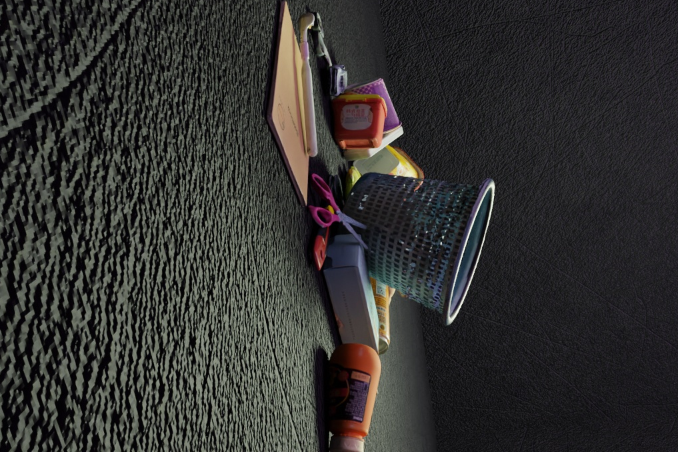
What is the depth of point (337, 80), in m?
1.004
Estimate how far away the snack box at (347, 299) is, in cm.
87.2
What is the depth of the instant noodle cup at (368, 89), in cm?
118.0
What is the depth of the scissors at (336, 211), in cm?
81.6
